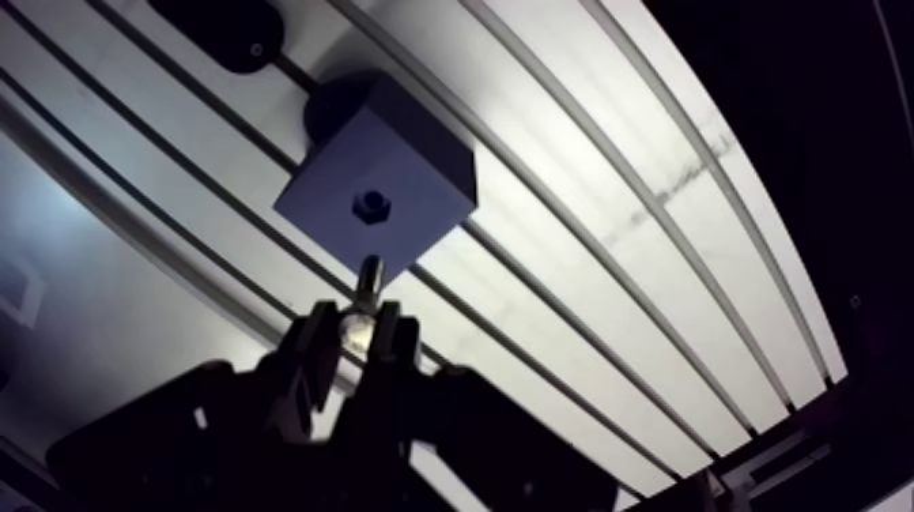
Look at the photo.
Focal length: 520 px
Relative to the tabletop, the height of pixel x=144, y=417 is 23.1 cm.
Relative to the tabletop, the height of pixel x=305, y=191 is 7.0 cm.
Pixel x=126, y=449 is 24.0 cm above the tabletop.
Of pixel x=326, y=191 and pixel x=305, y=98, pixel x=326, y=191 is higher.
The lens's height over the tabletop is 29.7 cm.
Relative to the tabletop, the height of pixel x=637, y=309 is 0.0 cm.
